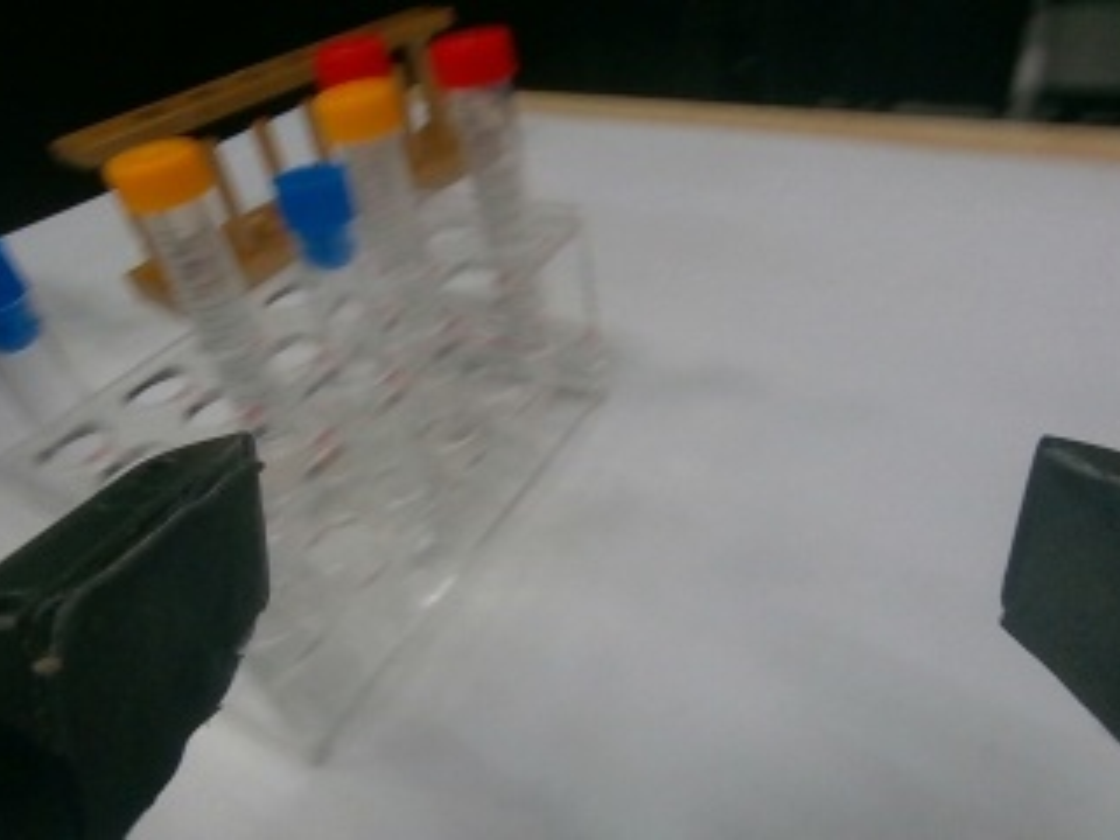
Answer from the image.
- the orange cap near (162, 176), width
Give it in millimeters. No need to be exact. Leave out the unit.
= 22
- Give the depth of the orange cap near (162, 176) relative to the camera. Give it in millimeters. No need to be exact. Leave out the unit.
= 175
